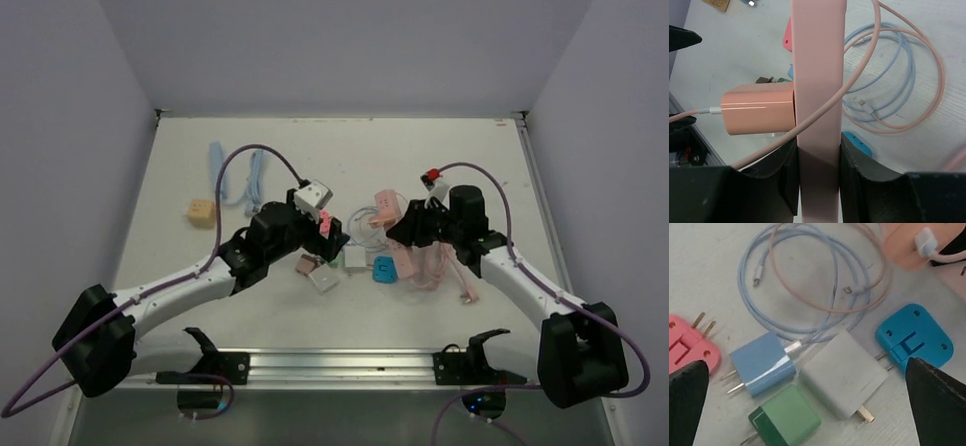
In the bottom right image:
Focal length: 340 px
How far is it, along the gripper's heading, from the fingertips to the peach boxy charger plug seen at (922, 227)? Answer in centimetres.
6.3cm from the fingertips.
how far is the loose blue square adapter seen at (914, 336) off the gripper centerline, left or right? Answer in centimetres.
About 9.0cm to the right, I think.
Fingertips to the white block adapter seen at (843, 376), what's the distance? Answer in centimetres.
approx 13.6cm
Left or right: where is the peach boxy charger plug seen at (922, 227) relative to the jaws?
Should be right.
